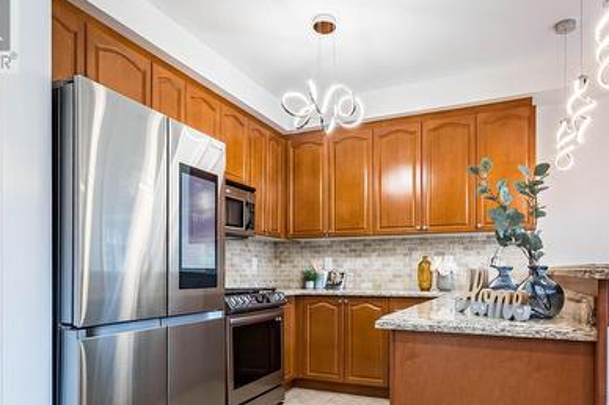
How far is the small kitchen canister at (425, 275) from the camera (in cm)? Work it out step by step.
Endpoints: (425, 255), (425, 291)
True span ≈ 33.7 cm
Span in pixels = 291 − 255 = 36 px
Focal length ≈ 410 px
Depth = focal length × true span / span in pixels = 410 × 33.7 / 36 = 383.8 cm
